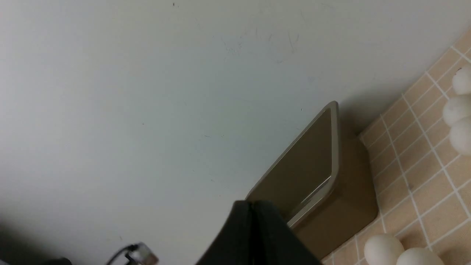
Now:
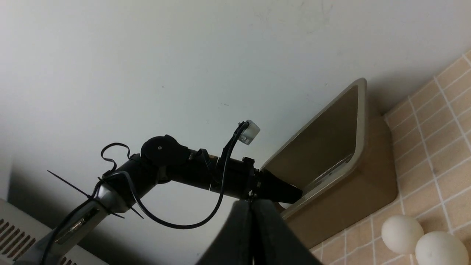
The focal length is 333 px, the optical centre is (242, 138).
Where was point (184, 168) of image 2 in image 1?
moved
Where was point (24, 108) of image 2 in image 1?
[5, 156]
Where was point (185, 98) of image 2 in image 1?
[166, 133]
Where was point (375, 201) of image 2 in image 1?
[357, 221]
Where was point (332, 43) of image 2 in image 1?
[302, 70]
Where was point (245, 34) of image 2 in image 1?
[219, 68]
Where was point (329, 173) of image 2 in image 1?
[314, 195]
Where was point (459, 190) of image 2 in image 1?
[433, 204]
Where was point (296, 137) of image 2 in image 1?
[278, 163]
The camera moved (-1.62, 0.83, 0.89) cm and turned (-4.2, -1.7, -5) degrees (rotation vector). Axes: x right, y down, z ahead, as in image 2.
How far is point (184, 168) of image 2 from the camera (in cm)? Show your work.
In image 1: it moved, so can't triangulate
Depth ≈ 50.0 cm
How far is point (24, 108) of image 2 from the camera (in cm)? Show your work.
In image 1: (5, 156)
Lens distortion: small
Without the rotation = (5, 156) rotated by (4.2, 1.7, 5) degrees = (20, 112)
Shift in x = 20 - 24 = -4 px, too small to triangulate
Depth ≈ 86.4 cm
